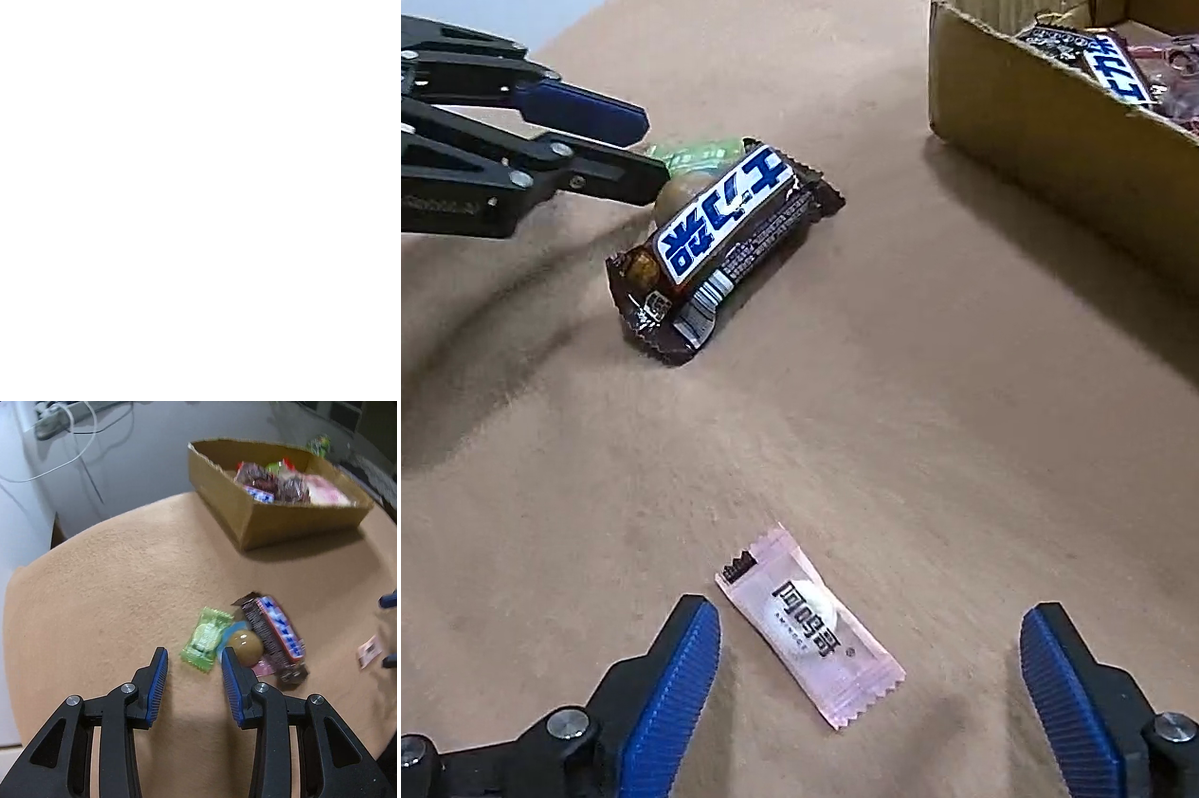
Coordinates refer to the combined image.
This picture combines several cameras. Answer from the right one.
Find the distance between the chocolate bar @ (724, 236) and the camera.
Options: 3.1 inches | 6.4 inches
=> 6.4 inches
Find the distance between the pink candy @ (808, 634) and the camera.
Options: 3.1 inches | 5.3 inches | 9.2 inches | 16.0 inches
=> 5.3 inches
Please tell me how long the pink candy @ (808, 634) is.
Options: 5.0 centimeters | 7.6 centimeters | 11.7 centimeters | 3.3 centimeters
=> 5.0 centimeters
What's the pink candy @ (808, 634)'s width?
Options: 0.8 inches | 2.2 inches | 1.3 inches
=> 0.8 inches
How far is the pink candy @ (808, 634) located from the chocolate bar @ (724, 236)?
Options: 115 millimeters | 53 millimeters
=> 115 millimeters
